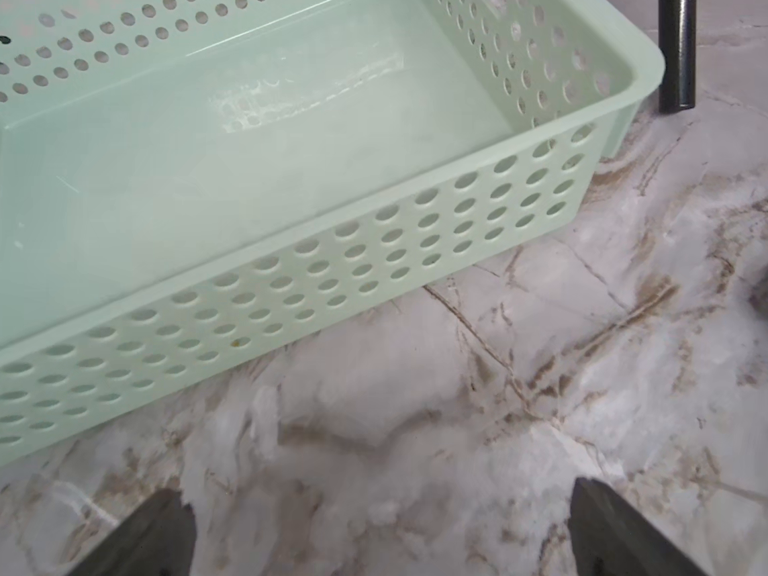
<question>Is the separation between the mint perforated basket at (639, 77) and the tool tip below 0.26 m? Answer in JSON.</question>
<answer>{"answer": true}</answer>
